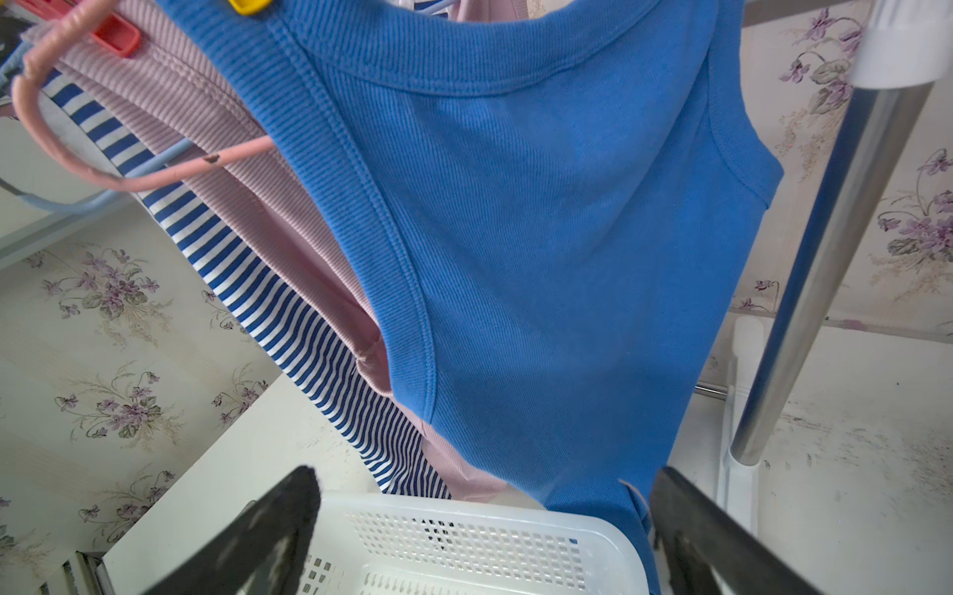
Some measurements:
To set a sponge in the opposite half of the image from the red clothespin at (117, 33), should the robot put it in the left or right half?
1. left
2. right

2.

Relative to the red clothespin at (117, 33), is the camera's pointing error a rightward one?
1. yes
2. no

1.

